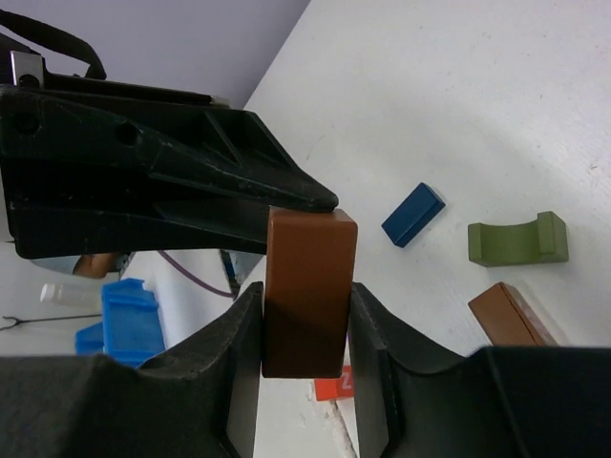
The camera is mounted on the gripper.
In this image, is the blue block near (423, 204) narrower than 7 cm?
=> Yes
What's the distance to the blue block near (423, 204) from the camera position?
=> Approximately 34.6 cm.
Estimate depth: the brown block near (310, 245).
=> Depth: 12.6 cm.
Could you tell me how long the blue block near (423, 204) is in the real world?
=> I make the blue block near (423, 204) about 5.8 cm.
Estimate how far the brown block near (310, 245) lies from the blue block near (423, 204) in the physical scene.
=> The distance is about 24.5 cm.
